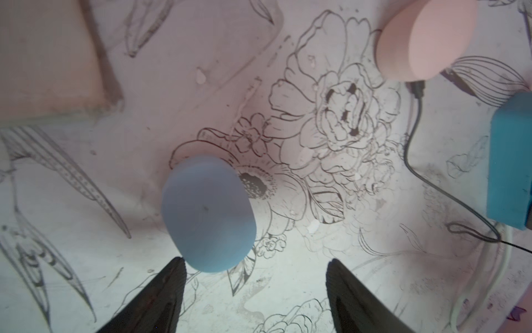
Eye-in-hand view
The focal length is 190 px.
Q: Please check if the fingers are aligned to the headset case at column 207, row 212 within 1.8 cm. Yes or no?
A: no
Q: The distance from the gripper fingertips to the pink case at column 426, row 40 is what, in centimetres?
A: ~15.2 cm
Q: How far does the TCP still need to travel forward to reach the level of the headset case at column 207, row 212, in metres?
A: ~0.006 m
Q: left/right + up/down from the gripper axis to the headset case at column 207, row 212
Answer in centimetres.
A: 2.3 cm to the left, 3.0 cm up
